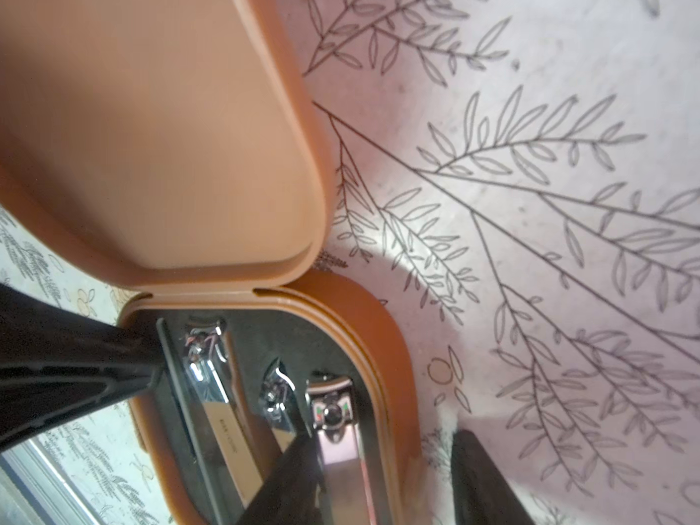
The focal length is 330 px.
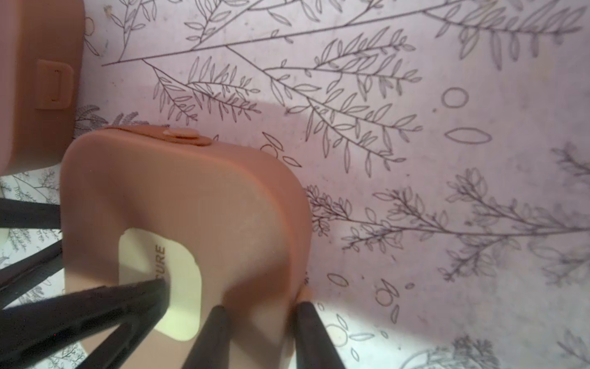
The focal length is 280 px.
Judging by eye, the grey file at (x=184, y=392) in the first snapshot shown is 12.0cm from the camera.
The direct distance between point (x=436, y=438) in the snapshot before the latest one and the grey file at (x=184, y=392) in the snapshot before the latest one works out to 8.5cm.
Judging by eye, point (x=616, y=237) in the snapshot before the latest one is 6.5cm from the camera.
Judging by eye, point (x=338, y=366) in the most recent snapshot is 7.2cm from the camera.
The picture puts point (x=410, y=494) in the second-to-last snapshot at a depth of 9.6cm.
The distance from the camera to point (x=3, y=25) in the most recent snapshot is 9.6cm.
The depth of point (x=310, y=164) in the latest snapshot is 10.5cm.
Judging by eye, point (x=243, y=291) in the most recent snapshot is 9.1cm from the camera.
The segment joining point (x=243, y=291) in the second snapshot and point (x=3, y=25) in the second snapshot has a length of 13.9cm.
